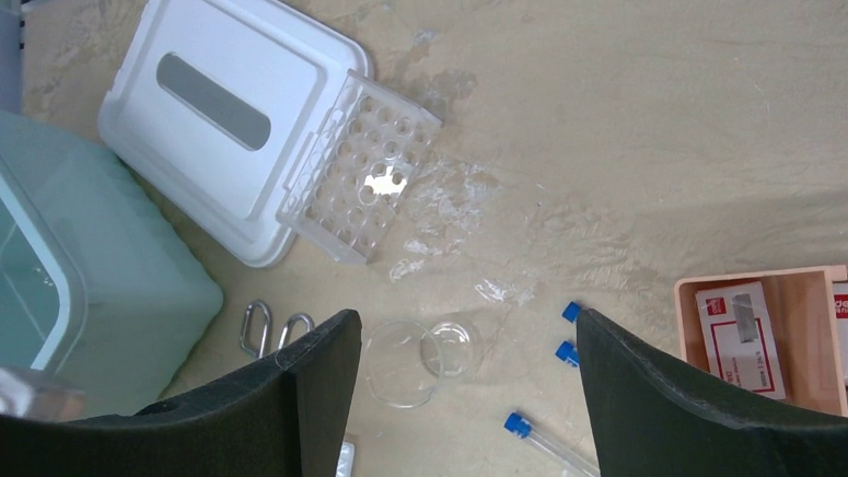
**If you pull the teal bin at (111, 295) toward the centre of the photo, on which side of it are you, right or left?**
right

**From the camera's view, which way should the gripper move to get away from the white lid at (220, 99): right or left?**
right

